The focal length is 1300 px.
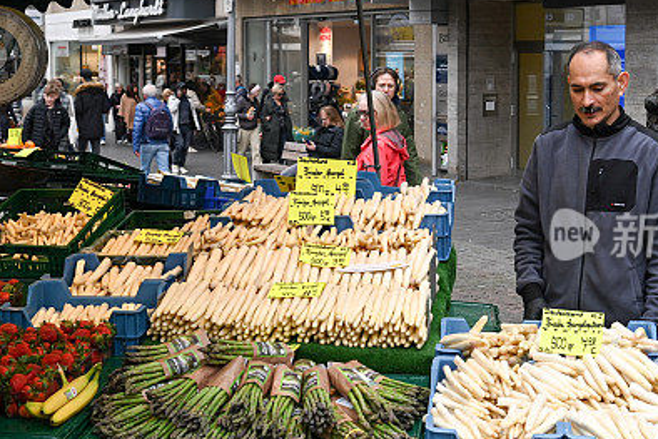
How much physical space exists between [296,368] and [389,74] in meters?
7.62

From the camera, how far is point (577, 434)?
390 cm

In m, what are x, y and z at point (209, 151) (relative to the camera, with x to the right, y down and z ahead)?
(-3.14, -1.80, 34.15)

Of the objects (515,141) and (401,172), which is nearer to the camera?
(401,172)

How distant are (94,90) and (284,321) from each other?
21.1 meters

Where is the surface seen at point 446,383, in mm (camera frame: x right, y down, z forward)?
(395, 551, 4416)

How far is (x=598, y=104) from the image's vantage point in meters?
5.03

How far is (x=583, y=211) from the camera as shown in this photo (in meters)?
5.15

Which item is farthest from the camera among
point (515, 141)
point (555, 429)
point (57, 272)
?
point (515, 141)

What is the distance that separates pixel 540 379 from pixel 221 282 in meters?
2.12

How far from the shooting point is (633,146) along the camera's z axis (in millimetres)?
5117

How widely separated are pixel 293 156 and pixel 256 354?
2247 cm

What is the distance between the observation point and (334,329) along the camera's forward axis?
542cm

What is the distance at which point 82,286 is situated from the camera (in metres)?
6.16

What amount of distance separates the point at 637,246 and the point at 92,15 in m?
52.3

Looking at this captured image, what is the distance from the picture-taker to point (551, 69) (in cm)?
2520

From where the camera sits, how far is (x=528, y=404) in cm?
412

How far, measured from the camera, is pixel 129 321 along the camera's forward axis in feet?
17.5

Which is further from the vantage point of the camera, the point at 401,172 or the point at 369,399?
the point at 401,172

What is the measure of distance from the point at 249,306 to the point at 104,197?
8.54 ft

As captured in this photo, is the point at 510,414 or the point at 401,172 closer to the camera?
the point at 510,414

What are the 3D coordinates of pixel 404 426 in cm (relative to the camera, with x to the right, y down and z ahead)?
(25, 69, 434)

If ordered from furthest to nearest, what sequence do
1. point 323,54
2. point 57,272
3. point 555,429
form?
point 323,54 → point 57,272 → point 555,429
